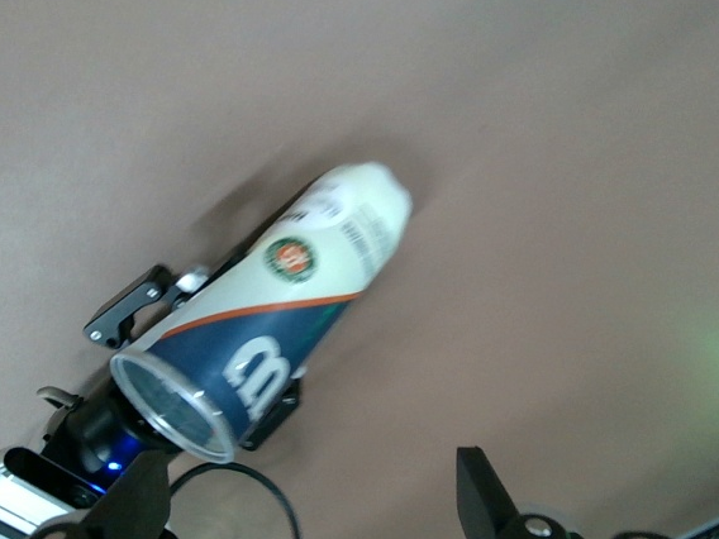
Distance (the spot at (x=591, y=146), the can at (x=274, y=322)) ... 0.289 m
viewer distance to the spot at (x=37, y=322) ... 0.406 m
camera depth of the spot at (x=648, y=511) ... 0.613 m
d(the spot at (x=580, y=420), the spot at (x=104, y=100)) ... 0.536 m
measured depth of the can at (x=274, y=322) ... 0.260 m
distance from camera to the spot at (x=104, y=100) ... 0.335 m
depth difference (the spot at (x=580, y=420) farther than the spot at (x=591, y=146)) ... 0.139 m
